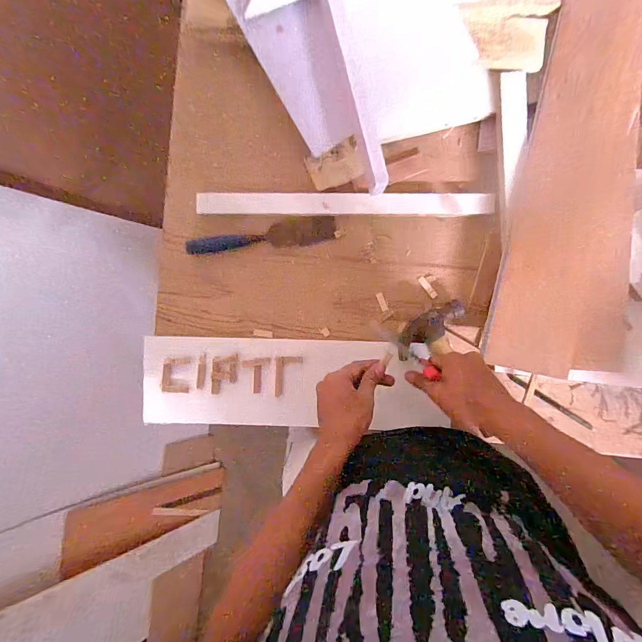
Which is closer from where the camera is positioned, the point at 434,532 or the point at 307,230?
the point at 434,532

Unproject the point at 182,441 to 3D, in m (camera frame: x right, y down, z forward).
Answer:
(-0.228, 0.198, 0.575)

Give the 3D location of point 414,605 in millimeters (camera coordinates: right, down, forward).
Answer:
(63, 191, 236)

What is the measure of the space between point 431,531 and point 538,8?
711 mm

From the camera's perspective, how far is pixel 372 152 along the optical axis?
1.525ft

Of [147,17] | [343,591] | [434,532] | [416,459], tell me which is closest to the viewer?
[343,591]

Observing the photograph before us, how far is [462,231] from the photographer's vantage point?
567 mm

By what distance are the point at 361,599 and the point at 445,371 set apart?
0.28 m

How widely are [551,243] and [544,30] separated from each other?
0.31 metres

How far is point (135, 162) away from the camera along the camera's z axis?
54.7cm

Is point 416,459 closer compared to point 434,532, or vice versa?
point 434,532

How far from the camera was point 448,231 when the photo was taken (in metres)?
0.57

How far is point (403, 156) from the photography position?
58.5cm

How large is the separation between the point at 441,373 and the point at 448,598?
265 millimetres

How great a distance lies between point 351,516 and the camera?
348 millimetres

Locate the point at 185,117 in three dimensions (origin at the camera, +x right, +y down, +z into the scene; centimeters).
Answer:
(-22.8, -34.2, 58.9)

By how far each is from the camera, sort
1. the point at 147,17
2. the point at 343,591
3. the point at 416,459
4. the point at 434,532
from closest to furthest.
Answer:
1. the point at 343,591
2. the point at 434,532
3. the point at 416,459
4. the point at 147,17

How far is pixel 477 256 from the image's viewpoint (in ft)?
1.86

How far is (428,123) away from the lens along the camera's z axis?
53.7cm

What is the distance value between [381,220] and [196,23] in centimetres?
41.9

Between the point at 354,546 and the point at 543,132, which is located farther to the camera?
the point at 543,132

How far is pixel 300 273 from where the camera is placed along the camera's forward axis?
23.52 inches

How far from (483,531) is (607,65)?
644 mm
